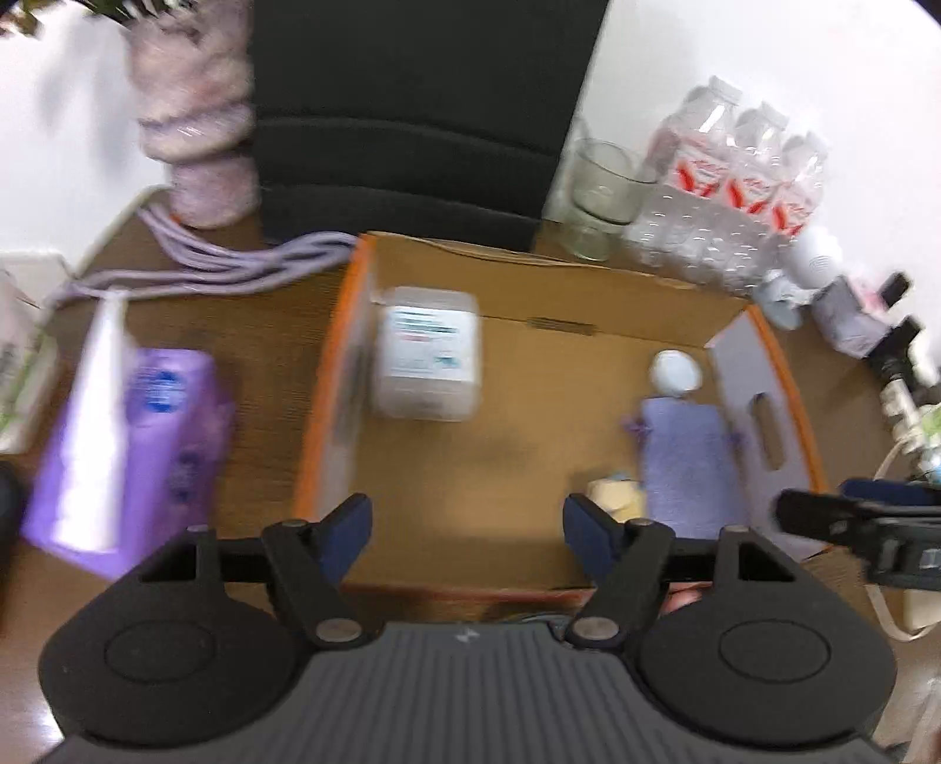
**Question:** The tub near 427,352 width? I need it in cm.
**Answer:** 6.9 centimeters

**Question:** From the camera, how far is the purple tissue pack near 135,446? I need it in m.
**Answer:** 0.175 meters

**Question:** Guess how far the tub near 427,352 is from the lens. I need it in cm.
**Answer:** 27.6 centimeters

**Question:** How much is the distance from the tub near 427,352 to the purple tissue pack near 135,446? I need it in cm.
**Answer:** 18.3 centimeters

